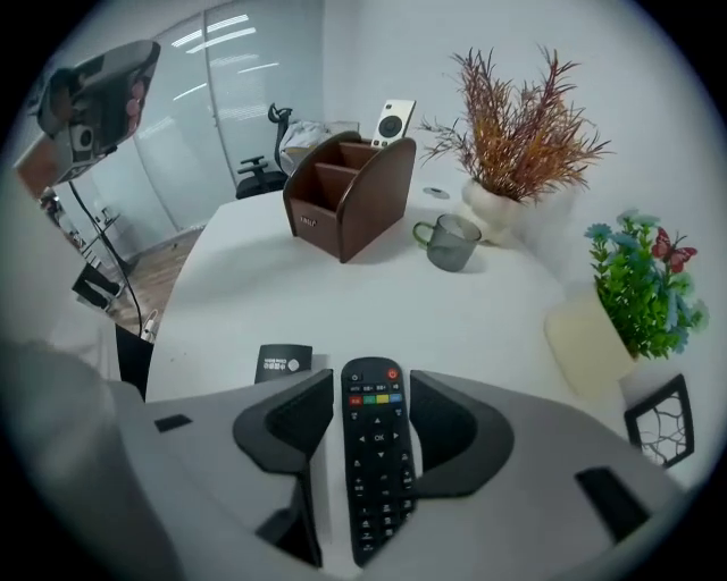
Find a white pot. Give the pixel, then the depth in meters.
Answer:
(494, 212), 0.206 meters

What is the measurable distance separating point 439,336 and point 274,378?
0.477 feet

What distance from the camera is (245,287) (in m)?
0.179

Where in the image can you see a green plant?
(636, 284)

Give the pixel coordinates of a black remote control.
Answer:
(376,478)

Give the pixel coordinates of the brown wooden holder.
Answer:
[348,187]

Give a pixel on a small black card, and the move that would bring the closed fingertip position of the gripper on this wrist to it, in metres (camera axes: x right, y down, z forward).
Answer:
(284, 361), offset (-0.054, 0.001, 0.009)

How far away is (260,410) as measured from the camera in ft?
0.171

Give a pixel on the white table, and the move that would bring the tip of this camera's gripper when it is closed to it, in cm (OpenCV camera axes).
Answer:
(340, 301), offset (-2.0, -4.0, 6.9)

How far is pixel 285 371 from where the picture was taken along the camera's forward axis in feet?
0.364

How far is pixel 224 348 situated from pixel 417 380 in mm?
174

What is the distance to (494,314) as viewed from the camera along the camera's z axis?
172 mm

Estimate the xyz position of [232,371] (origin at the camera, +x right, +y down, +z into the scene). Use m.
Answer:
(-0.121, 0.075, 0.123)

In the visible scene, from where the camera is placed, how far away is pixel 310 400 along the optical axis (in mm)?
77

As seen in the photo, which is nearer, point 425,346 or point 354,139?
point 425,346

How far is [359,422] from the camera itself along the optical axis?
97 mm

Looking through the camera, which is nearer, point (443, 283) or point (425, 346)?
point (425, 346)

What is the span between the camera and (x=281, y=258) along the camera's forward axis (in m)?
0.210

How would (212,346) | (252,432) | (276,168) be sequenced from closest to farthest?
(252,432) < (212,346) < (276,168)

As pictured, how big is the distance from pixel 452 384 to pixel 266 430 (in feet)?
0.295

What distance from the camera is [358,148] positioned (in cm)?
18.8

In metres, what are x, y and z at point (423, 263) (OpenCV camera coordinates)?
(0.073, -0.032, 0.216)

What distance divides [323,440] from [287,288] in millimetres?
149
